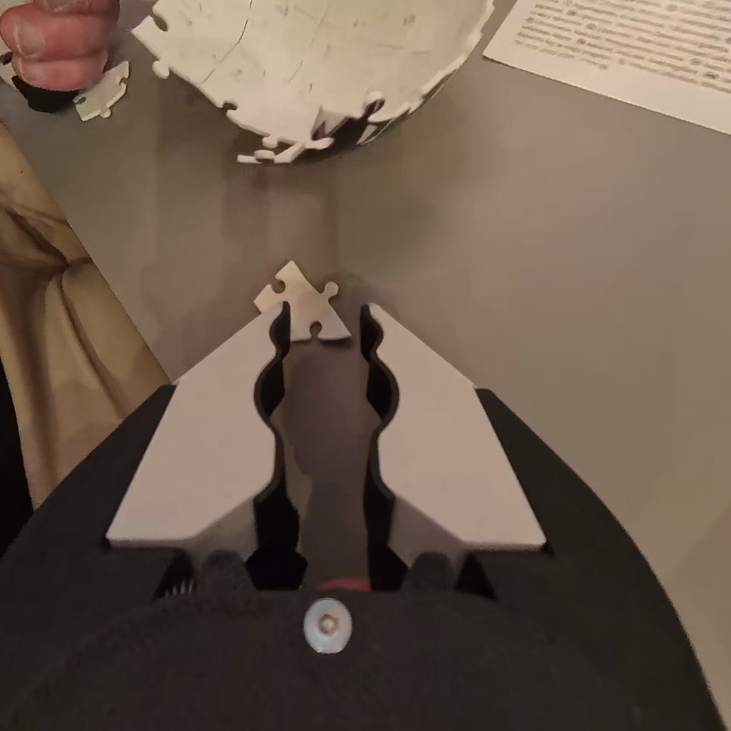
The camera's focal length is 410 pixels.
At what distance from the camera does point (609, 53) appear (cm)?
14.9 cm

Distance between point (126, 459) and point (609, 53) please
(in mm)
199 mm

